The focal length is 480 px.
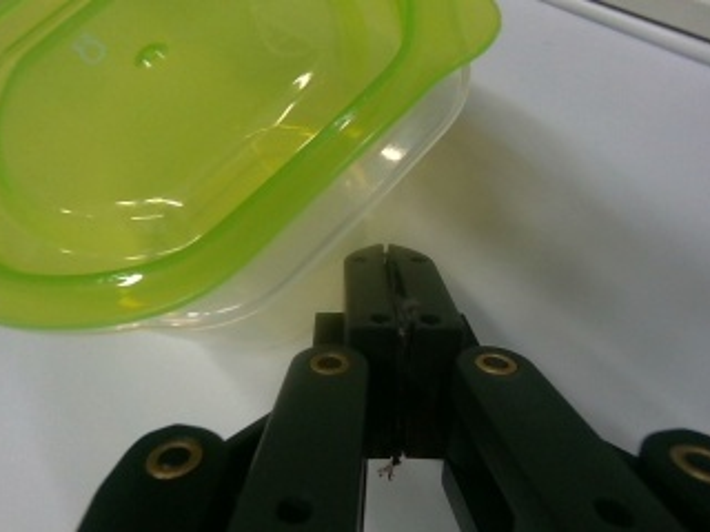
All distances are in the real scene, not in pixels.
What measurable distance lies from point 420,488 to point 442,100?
9.8 cm

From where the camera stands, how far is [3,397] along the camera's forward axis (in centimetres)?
12.8

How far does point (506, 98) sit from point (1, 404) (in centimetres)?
16.6

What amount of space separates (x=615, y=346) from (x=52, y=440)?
5.37 inches

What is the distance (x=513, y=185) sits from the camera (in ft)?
0.42

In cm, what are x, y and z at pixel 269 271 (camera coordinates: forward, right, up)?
(11.2, -2.0, -0.1)

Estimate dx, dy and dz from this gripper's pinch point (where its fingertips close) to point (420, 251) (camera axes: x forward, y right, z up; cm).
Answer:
(1.1, 1.2, 1.0)

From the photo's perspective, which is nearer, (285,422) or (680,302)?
(285,422)

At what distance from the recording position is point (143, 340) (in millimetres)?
128

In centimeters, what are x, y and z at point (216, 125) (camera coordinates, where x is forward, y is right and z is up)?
(15.8, -4.6, 4.7)

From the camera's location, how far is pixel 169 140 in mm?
159

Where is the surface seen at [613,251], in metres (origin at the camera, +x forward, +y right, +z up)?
(0.114, 0.060, 0.003)

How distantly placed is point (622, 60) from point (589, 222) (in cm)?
5.5

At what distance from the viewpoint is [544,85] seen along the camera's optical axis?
0.14 metres

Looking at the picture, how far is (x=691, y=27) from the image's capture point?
0.13m

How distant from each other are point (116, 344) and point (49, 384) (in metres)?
0.02

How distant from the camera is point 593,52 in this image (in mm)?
142

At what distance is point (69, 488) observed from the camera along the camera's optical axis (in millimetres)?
113

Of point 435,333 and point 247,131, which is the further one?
point 247,131

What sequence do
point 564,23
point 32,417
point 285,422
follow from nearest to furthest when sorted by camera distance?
point 285,422 < point 32,417 < point 564,23

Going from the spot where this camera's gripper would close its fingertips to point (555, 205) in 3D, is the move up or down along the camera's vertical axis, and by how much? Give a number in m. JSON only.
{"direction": "up", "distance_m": 0.022}

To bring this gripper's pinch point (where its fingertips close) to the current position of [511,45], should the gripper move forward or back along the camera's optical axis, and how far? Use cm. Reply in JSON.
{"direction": "forward", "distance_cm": 3.7}

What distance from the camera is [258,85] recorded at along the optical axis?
161 mm

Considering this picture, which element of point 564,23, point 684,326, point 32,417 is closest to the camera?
point 684,326

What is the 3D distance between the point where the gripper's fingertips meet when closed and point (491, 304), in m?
0.03

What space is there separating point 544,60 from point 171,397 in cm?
14.1

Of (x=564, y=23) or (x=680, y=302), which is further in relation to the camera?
(x=564, y=23)
